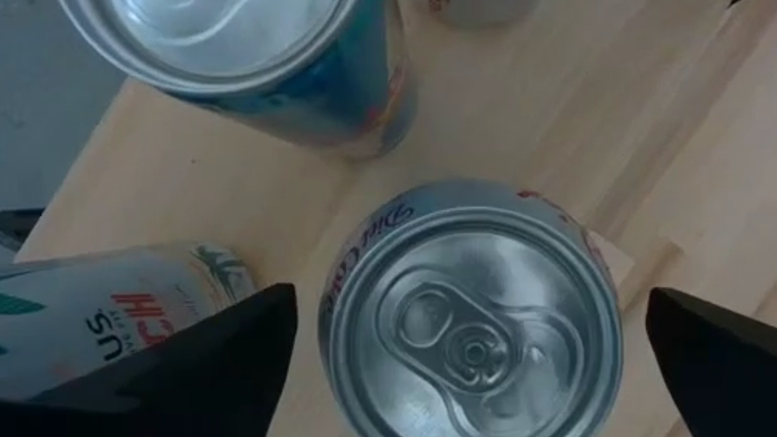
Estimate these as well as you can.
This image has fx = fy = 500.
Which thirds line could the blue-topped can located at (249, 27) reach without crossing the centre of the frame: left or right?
Left

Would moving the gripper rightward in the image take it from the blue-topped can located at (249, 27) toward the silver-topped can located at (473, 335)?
Yes

